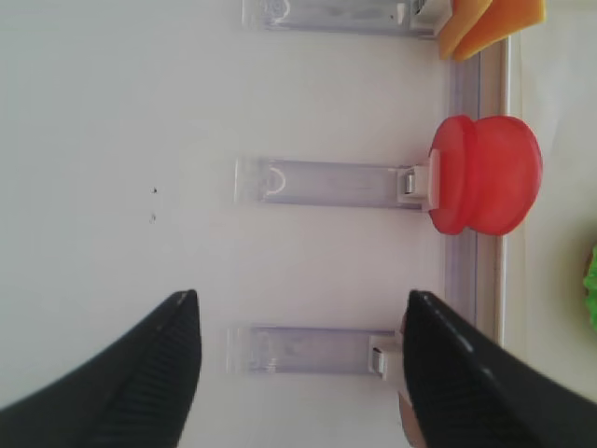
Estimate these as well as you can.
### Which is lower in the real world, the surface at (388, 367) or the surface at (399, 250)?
The surface at (399, 250).

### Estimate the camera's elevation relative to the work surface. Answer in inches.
14.0 inches.

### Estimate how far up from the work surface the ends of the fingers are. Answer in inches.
9.1 inches.

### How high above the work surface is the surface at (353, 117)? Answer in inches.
0.0 inches.

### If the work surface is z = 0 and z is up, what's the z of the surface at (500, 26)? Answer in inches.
2.3 inches.

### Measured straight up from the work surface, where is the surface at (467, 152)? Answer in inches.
3.3 inches.

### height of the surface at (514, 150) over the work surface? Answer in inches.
2.9 inches.

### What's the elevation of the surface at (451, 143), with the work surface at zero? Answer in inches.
2.5 inches.

